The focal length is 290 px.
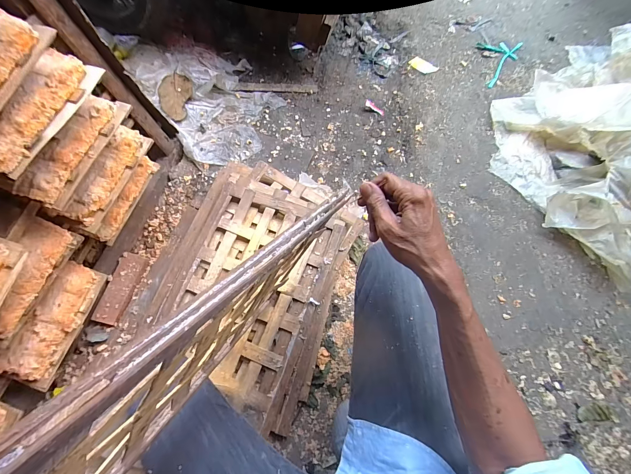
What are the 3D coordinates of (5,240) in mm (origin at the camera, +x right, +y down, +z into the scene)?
(-507, 6, 475)

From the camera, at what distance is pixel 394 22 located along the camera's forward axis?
1.112 meters

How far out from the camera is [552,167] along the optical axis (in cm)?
92.0

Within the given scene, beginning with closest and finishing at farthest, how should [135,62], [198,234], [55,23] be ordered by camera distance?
[55,23], [198,234], [135,62]

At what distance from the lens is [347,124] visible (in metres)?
0.928

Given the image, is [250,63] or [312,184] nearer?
[312,184]

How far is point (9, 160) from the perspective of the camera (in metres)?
0.405

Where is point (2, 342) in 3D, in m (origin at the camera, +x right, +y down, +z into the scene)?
(-0.546, 0.183, 0.507)

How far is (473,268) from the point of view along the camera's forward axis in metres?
0.801

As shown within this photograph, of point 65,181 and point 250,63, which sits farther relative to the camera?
point 250,63

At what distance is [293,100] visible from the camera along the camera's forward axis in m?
0.935

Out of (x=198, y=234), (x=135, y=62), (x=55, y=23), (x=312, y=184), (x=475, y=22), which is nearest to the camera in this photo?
(x=55, y=23)

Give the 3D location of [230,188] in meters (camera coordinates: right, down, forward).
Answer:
(-0.212, -0.121, 0.729)

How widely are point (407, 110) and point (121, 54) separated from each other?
0.933 meters

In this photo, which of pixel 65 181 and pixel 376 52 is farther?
pixel 376 52

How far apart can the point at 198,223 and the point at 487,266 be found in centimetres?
77.5

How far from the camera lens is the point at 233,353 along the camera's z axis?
0.638m

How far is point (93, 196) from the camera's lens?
553 millimetres

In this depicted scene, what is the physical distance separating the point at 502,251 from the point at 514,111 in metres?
0.493

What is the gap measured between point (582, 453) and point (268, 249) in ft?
2.950

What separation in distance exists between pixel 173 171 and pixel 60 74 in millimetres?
376

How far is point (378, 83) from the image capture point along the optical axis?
0.999 meters

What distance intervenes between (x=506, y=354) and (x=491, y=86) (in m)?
0.896
